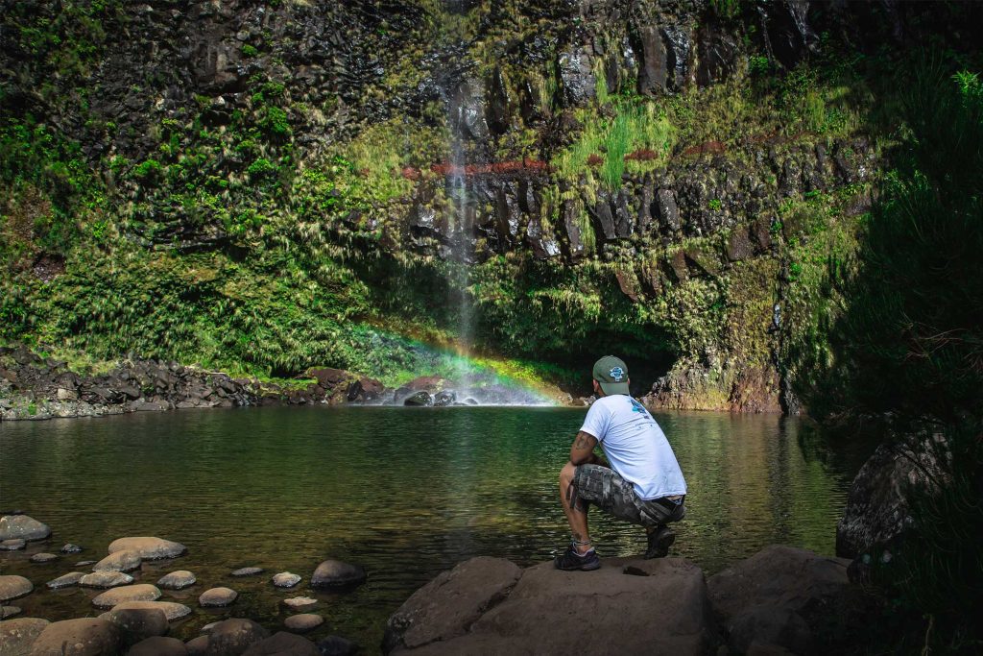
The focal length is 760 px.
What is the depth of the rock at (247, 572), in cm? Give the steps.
Edges: (231, 573), (263, 569)
Real size ≈ 35.6 cm
Apparent size = √((263 - 231)² + (573 - 569)²) = 32 px
Distance = focal length · real size / apparent size = 760 · 35.6 / 32 = 845.5 cm
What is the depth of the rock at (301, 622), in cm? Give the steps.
Edges: (283, 622), (324, 622)
Real size ≈ 36.3 cm
Apparent size = 324 - 283 = 41 px
Distance = focal length · real size / apparent size = 760 · 36.3 / 41 = 672.9 cm
